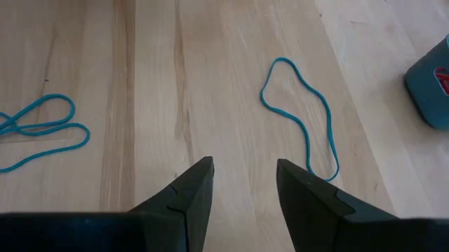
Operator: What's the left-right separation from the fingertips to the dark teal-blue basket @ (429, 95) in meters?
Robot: 0.223 right
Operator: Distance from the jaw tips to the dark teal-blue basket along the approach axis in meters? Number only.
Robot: 0.159
